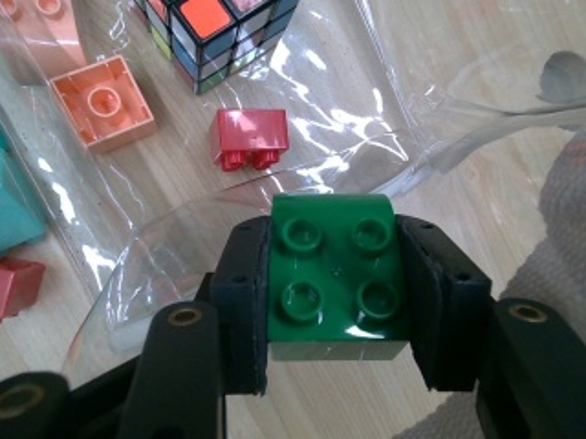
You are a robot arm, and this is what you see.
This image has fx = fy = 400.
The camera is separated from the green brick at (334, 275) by 92 mm.
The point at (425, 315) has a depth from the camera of 78 mm.
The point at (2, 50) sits 171 mm from the camera.
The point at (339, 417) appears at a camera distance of 223 mm.
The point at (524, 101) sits 258 mm from the camera.
